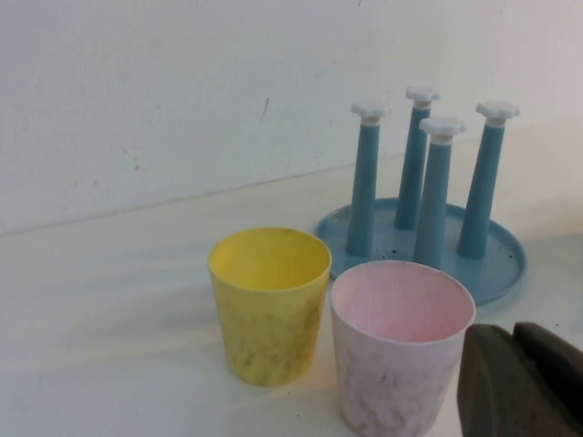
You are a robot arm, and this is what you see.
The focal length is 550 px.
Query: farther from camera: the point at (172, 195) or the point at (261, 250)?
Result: The point at (172, 195).
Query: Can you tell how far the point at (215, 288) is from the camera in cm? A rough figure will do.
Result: Approx. 34 cm.
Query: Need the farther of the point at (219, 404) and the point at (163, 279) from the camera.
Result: The point at (163, 279).
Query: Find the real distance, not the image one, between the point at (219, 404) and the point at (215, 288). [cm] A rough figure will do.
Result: Approx. 8 cm.
